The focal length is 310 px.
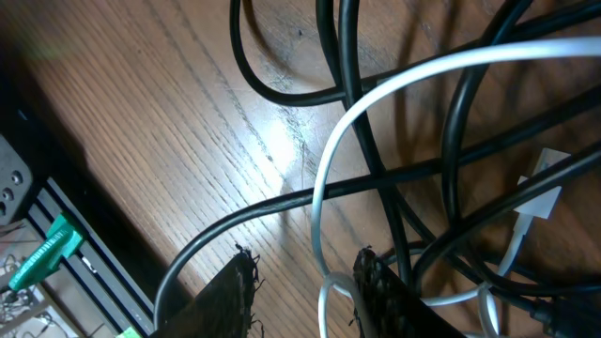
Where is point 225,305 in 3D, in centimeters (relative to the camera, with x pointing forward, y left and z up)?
(7.0, 1.7, -3.2)

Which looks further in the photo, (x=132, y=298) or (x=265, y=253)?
(x=132, y=298)

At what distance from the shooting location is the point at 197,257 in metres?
0.196

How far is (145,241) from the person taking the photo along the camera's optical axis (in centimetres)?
20.9

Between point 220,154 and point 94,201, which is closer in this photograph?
point 220,154

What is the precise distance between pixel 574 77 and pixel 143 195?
0.224 metres

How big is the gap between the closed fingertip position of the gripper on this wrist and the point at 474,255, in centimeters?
6.2

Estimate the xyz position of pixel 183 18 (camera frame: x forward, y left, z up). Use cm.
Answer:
(15.3, 5.8, 7.6)

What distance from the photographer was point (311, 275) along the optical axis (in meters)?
0.169

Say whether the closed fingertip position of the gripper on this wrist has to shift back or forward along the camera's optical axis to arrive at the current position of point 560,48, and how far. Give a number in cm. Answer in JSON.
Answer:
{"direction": "back", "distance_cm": 3.3}

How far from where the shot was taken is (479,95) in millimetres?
117

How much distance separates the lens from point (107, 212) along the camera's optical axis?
0.688 feet

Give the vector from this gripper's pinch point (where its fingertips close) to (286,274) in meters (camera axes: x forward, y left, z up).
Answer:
(0.079, 0.006, -0.026)

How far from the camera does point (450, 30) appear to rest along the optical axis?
115 millimetres

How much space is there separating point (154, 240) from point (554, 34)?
0.232 metres

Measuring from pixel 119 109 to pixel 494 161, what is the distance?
201 mm

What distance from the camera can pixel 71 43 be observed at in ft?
0.605

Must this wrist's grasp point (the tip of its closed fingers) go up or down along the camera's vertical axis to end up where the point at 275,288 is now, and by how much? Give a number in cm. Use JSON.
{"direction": "down", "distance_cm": 3.7}

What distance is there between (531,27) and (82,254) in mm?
269

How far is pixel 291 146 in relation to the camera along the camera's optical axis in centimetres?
15.2

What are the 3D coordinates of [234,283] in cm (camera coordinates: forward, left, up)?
(7.6, 1.6, -2.9)

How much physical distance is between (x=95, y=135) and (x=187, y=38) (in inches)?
3.91

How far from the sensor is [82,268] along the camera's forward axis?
0.210 meters

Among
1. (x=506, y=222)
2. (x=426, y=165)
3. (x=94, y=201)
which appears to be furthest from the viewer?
(x=94, y=201)

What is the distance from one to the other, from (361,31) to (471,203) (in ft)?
0.283

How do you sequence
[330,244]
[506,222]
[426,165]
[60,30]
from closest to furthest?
[426,165] → [506,222] → [330,244] → [60,30]

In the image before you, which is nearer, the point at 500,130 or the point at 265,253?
the point at 500,130
